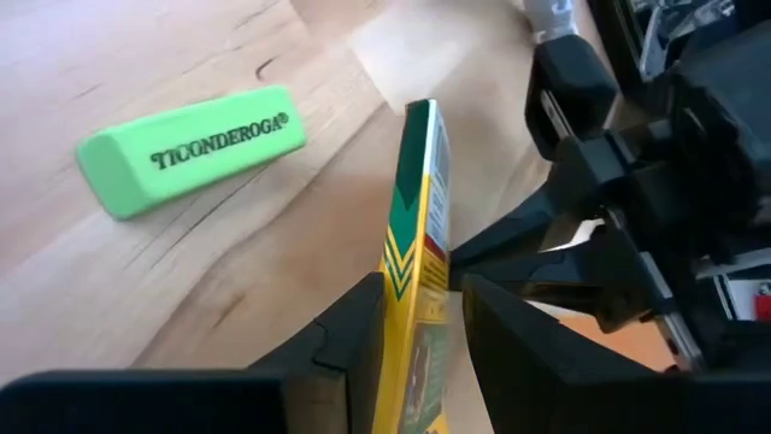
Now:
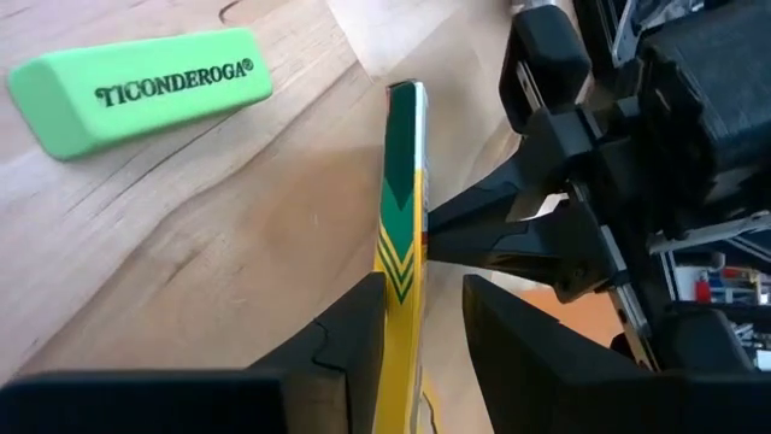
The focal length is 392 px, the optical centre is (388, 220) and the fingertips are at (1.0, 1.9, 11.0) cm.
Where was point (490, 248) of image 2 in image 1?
[524, 279]
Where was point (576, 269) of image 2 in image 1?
[618, 298]
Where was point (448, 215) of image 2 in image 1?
[479, 247]
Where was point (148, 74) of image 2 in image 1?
[196, 136]
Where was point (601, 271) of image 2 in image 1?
[646, 300]
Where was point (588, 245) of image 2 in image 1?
[628, 272]
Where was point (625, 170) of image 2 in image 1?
[662, 195]
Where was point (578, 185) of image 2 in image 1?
[614, 211]
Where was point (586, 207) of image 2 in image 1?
[624, 234]
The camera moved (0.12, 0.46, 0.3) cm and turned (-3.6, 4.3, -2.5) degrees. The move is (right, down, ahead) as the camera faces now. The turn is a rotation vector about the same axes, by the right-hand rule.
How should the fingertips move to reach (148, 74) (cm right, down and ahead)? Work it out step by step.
Match in image 1: (196, 136)
Lens distortion: small, but there's too little parallax to triangulate reliably
Depth: about 9.3 cm
Right of the camera = (x - centre x) * depth / focal length = (148 - 388) * 9.3 / 392 = -5.7 cm
Down from the camera = (y - centre y) * depth / focal length = (74 - 220) * 9.3 / 392 = -3.5 cm
From the fingertips = (right, down, depth) - fingertips = (-5.7, -3.5, 9.3) - (1.0, 1.9, 11.0) = (-6.7, -5.4, -1.7) cm
Is that point where the fingertips would close? no
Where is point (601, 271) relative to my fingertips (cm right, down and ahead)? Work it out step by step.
Match in image 1: (646, 300)
Lens distortion: small
With the camera's turn undone = (646, 300) rotated by (3.6, -4.3, 2.5) degrees = (600, 282)
Shift in y = 282 - 271 = 11 px
Pixels from centre = 282 - 220 = 62 px
Depth = (focal length * move down - pixels from centre * move ahead) / shift = (392 * 0.46 - 62 * 0.3) / 11 = (180.32 - 18.6) / 11 = 161.72 / 11 = 14.7 cm
Right of the camera = (x - centre x) * depth / focal length = (601 - 388) * 14.7 / 392 = 8.0 cm
Down from the camera = (y - centre y) * depth / focal length = (271 - 220) * 14.7 / 392 = 1.9 cm
From the fingertips = (right, down, depth) - fingertips = (8.0, 1.9, 14.7) - (1.0, 1.9, 11.0) = (7.0, 0.0, 3.7) cm
Is that point where the fingertips would close? no
